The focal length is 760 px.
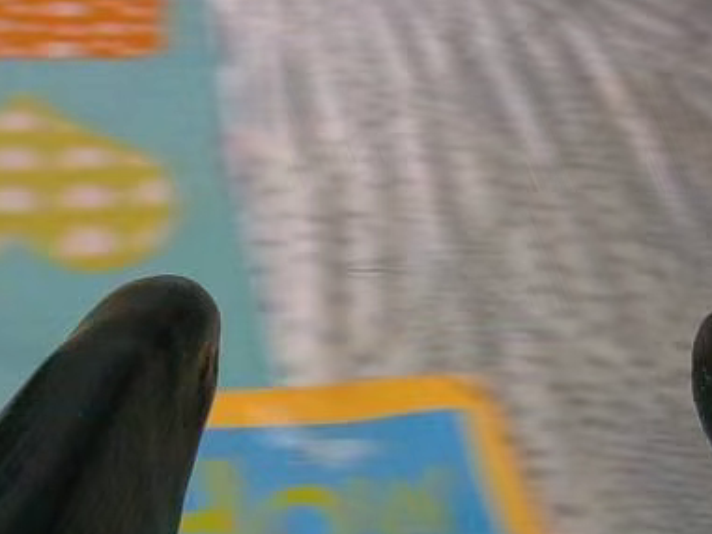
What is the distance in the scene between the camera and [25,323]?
0.278 meters

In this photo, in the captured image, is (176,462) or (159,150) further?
(159,150)

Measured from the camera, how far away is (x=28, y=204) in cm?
32.4

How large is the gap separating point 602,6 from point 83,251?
1.413 feet

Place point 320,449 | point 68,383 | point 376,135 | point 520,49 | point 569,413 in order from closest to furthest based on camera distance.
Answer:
point 68,383 < point 320,449 < point 569,413 < point 376,135 < point 520,49

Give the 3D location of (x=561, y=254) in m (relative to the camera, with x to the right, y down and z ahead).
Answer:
(0.098, -0.006, 0.354)

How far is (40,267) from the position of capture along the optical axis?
0.981ft

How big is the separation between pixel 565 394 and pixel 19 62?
1.015 feet

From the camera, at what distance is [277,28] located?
1.507 feet

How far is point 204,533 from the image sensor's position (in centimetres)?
22.5

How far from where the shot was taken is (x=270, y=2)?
0.480 metres

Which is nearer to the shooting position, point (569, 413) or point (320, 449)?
point (320, 449)

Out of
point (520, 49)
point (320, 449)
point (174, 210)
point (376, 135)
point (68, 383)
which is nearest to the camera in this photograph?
point (68, 383)

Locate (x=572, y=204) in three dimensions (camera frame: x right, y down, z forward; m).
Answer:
(0.111, -0.032, 0.384)

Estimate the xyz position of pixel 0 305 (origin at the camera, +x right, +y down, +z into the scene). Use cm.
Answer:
(-12.7, 1.4, 28.3)

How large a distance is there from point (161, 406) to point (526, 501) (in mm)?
202

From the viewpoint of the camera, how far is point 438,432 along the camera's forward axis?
265 mm

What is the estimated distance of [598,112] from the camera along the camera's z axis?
0.452 meters

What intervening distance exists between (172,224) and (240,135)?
74 millimetres

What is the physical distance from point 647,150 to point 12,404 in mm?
420

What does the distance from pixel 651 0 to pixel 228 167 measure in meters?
0.405

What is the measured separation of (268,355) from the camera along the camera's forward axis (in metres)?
0.288

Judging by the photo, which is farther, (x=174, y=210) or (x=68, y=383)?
(x=174, y=210)
